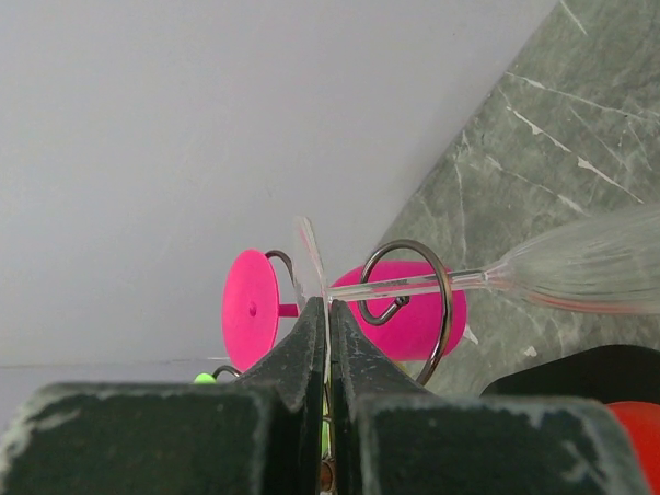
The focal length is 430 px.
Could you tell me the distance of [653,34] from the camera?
41.3 centimetres

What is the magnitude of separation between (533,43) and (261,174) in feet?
1.19

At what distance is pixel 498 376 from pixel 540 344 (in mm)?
62

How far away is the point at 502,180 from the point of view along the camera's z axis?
0.52 meters

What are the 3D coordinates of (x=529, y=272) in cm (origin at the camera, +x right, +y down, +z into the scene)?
(7.7, 1.0, 16.5)

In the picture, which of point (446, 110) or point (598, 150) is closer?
point (598, 150)

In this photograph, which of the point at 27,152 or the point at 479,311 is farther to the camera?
the point at 479,311

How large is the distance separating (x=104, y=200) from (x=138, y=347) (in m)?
0.25

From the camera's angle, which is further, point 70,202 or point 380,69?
point 380,69

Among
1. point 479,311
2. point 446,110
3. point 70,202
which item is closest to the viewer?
point 70,202

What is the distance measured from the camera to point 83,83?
14.47 inches

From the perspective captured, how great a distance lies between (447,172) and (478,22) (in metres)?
0.18

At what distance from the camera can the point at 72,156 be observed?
1.324 feet

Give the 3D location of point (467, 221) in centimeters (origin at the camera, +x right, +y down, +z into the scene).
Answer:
(17.6, -3.3, 54.6)

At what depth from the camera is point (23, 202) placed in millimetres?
413

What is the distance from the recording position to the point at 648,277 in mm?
156

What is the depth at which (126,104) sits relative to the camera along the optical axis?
1.287 feet

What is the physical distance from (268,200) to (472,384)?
0.33m

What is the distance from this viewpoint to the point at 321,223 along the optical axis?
59.7 centimetres

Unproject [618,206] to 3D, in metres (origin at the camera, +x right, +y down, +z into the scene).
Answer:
(0.282, -0.040, 0.412)

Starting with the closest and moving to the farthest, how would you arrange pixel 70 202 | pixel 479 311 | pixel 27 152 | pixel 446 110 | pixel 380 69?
pixel 27 152, pixel 70 202, pixel 380 69, pixel 479 311, pixel 446 110

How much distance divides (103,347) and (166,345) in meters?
0.09

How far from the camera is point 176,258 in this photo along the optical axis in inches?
21.09
